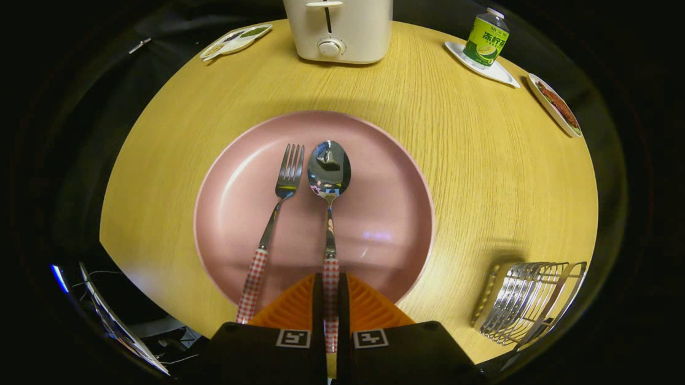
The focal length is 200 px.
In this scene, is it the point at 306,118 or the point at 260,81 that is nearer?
the point at 306,118

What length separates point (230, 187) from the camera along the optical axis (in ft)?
0.564

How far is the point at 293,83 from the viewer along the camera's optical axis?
220mm

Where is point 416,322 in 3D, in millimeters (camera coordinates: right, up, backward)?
(72, -138, -142)

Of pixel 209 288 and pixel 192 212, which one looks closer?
pixel 209 288

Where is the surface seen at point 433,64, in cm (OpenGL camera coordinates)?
(14.7, 23.7, -23.3)

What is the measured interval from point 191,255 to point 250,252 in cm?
8.2

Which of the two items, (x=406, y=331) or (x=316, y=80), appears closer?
(x=406, y=331)

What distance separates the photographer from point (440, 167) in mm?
179

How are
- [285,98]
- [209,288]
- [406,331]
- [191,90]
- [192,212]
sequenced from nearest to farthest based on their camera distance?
[406,331] < [209,288] < [192,212] < [285,98] < [191,90]

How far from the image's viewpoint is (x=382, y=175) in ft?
0.566

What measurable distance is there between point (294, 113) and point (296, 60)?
0.169m

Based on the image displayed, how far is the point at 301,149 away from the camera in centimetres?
18.1

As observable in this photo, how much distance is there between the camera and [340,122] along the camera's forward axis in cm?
17.2

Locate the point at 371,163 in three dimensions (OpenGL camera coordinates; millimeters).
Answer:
(26, 29, -175)

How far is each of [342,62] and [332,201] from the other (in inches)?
9.15

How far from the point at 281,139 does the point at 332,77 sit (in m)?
0.129

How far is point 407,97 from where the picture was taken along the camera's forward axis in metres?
0.206

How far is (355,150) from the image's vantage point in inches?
7.04

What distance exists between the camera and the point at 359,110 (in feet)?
0.661

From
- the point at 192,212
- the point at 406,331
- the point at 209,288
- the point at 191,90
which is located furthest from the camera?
the point at 191,90

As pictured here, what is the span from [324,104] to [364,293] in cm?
21.2

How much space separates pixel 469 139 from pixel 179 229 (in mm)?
347
